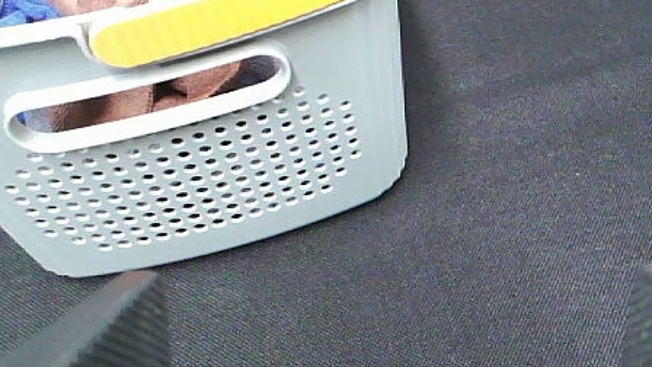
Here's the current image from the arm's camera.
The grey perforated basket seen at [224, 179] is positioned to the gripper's left.
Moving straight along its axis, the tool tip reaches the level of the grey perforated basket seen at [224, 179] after 9 in.
